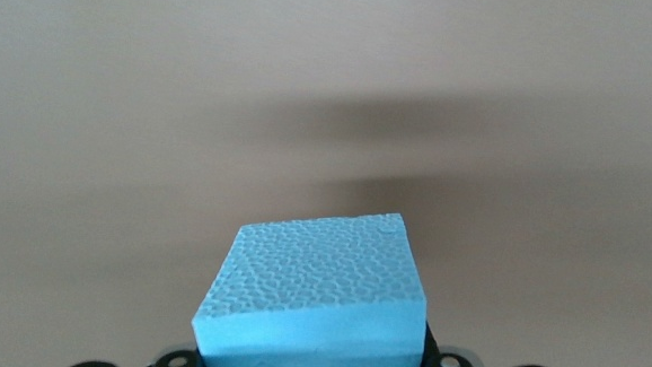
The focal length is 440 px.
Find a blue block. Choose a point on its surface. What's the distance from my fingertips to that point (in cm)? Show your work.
Where the fingertips would meet: at (325, 320), depth ≈ 16.4 cm
Blue block: at (308, 322), depth ≈ 11.6 cm
Ahead = object depth - fingertip depth = 11.6 - 16.4 = -4.8 cm
Right of the fingertips ≈ -0.2 cm
Down from the fingertips ≈ -1.8 cm
Distance = sqrt(ahead^2 + right^2 + down^2) = sqrt((-4.8)^2 + (-0.2)^2 + (-1.8)^2) = 5.1 cm
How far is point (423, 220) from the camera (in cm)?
31.0
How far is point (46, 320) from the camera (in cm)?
33.5
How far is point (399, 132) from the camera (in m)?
0.293
